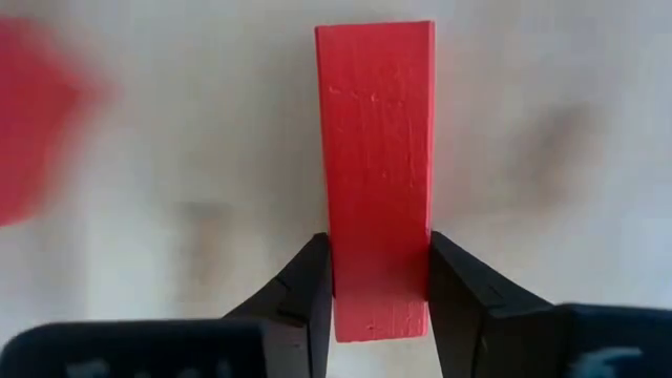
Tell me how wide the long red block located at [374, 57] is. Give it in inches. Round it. About 1 in.
